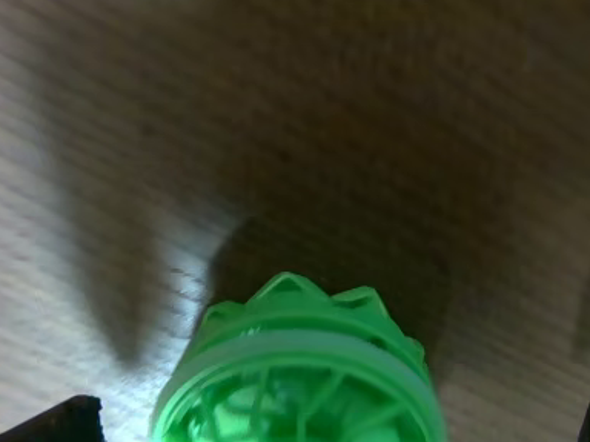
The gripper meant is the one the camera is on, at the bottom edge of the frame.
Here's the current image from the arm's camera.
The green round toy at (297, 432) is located 1.7 centimetres from the end effector's fingertips.
